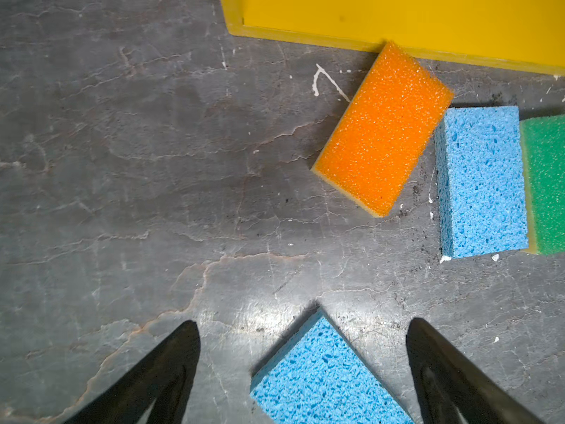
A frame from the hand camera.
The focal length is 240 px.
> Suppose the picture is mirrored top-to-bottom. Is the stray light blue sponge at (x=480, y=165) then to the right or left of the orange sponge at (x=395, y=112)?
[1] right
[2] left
1
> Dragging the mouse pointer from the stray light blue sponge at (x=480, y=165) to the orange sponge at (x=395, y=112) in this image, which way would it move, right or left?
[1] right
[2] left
2
